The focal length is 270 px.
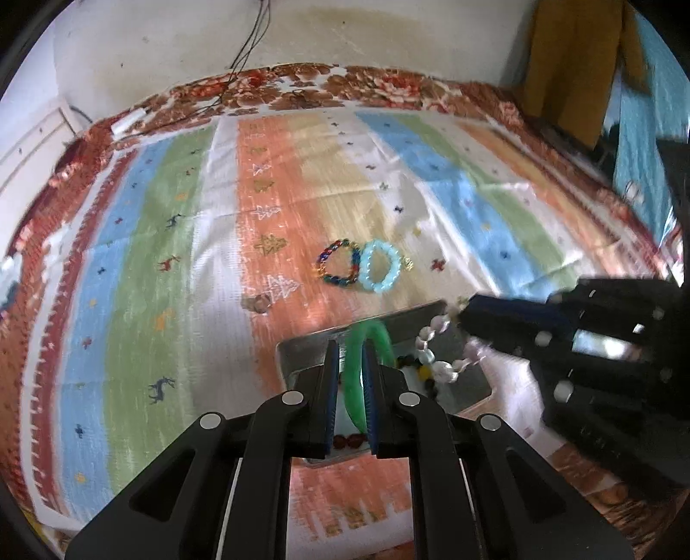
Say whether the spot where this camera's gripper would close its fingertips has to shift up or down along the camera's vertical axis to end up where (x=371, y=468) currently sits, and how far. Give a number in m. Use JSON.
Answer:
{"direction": "down", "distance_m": 0.117}

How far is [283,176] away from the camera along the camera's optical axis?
40.9cm

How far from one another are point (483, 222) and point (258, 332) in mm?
374

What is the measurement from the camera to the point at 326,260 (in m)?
0.31

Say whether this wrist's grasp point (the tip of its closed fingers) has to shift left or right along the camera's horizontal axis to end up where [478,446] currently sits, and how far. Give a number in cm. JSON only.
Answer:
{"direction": "right", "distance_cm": 3.6}

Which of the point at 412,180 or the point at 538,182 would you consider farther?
the point at 538,182

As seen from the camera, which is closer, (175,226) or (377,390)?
(377,390)

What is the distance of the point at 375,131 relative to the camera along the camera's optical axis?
0.56 m

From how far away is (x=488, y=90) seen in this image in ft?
2.70

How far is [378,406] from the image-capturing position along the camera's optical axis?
2.99 inches

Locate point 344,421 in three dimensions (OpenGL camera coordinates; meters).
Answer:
(-0.004, -0.115, -0.201)

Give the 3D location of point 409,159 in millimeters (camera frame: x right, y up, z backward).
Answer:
(120, 251, -481)

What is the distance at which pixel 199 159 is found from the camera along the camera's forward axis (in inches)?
17.07

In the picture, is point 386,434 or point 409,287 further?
point 409,287

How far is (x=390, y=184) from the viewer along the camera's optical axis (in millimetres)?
416

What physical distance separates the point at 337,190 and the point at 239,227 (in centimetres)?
16.0

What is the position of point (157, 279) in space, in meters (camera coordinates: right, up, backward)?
(-0.238, 0.006, -0.265)

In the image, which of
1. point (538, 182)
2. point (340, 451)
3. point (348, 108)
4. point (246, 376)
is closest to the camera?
point (340, 451)

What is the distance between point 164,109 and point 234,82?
267 millimetres

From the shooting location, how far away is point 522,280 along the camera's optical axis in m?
0.33

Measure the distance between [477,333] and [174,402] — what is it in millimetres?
250

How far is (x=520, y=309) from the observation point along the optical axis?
104mm

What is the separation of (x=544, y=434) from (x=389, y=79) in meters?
1.08

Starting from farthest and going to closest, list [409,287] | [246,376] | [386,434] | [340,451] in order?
[409,287]
[246,376]
[340,451]
[386,434]

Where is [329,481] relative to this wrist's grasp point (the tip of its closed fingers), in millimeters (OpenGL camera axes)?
(-16, -125, -40)

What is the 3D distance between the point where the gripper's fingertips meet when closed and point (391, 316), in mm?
77

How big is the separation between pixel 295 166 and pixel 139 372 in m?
0.40
